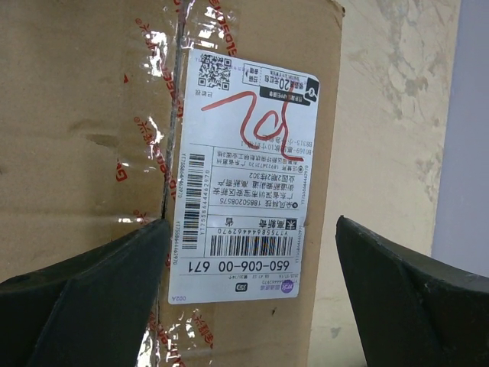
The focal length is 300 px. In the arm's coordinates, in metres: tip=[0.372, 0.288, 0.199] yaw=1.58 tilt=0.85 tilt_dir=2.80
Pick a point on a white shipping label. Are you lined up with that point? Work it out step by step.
White shipping label: at (250, 115)
Spot straight below the gripper: (239, 219)
Offset right in the image ≈ 0.007 m
Offset up in the image ≈ 0.055 m
Image right, in the arm's axes = (cos(yaw), sin(yaw)) = (cos(1.58), sin(1.58)) = (-0.009, 1.000)
Image up, in the arm's axes = (-sin(yaw), cos(yaw)) = (-1.000, -0.009)
Move = offset right × image right + offset up × image up = 0.007 × (-0.009, 1.000) + 0.055 × (-1.000, -0.009) = (-0.055, 0.007) m
Target = tip + move = (0.372, 0.288) + (-0.055, 0.007) = (0.317, 0.295) m
Length of the move = √((-0.055)² + 0.007²) = 0.055 m
Lined up (within 0.02 m)? 0.055 ≥ 0.02, so no
